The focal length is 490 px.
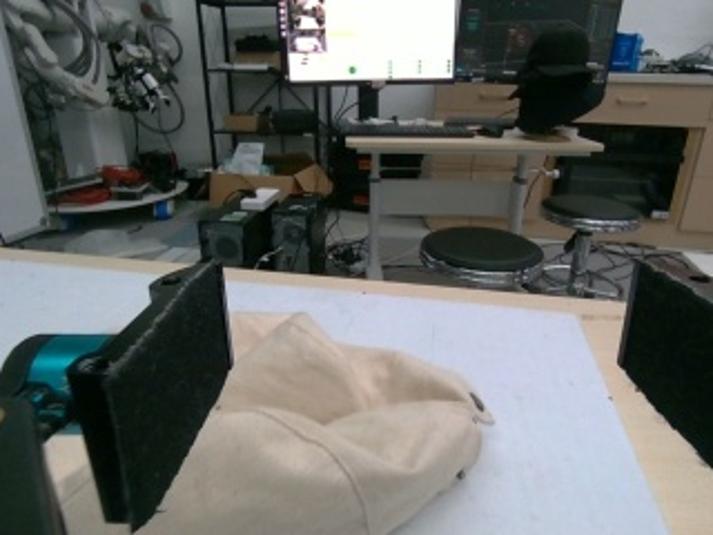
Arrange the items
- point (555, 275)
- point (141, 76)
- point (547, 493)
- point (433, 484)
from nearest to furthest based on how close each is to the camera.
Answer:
1. point (433, 484)
2. point (547, 493)
3. point (555, 275)
4. point (141, 76)

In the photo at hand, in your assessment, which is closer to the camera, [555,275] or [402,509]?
[402,509]

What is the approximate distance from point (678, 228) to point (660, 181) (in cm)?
27.7

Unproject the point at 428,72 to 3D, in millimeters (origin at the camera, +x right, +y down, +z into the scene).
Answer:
(266, -713, 1756)

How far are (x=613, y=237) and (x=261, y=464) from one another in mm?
2992

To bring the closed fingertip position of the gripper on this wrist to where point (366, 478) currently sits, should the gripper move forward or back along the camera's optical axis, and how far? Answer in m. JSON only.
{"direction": "forward", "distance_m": 0.080}

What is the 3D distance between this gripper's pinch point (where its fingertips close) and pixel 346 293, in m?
0.367

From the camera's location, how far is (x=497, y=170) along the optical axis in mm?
2638

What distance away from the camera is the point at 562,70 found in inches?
57.20

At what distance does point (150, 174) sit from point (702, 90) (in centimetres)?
320.2

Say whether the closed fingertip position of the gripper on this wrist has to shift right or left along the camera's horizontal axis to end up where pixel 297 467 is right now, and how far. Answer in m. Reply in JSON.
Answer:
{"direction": "left", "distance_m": 0.036}

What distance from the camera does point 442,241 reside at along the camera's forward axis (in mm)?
1306

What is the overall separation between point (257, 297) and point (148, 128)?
3570mm

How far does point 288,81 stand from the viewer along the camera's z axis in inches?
70.01

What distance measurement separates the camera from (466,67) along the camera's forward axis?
183.4cm

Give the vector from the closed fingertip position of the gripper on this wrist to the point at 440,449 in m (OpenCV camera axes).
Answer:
(0.025, 0.076, 0.106)

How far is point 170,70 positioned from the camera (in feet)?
10.755

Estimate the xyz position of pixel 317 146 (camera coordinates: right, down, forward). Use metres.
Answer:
(-0.252, -0.795, 3.182)

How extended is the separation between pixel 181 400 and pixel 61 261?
57.3 centimetres

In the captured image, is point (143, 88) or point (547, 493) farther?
point (143, 88)

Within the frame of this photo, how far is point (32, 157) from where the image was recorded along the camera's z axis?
2.320m

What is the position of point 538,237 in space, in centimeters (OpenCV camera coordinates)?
(105.3, -17.4, 276.6)

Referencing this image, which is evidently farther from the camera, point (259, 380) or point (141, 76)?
point (141, 76)

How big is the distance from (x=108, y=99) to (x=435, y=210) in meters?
2.039

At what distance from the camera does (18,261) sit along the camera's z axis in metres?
0.550

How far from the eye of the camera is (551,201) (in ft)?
5.528

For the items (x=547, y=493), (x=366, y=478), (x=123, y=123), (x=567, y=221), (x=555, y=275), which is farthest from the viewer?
(x=123, y=123)
